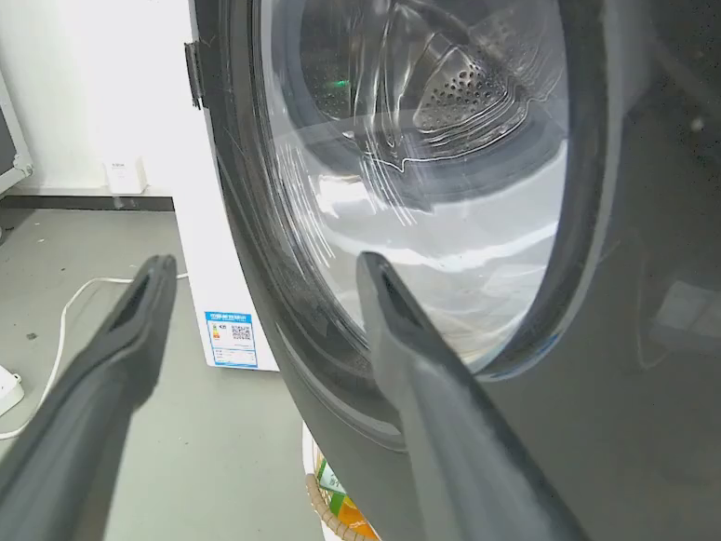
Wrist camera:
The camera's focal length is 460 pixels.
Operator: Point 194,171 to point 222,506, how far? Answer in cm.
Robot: 41.0 centimeters
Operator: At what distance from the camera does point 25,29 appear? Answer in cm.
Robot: 87.4 centimeters
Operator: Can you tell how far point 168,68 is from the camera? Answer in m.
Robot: 0.413 meters
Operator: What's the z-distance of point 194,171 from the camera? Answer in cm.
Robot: 49.0 centimeters
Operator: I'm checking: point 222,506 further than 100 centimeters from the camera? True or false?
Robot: False
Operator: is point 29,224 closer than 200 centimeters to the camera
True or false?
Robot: True
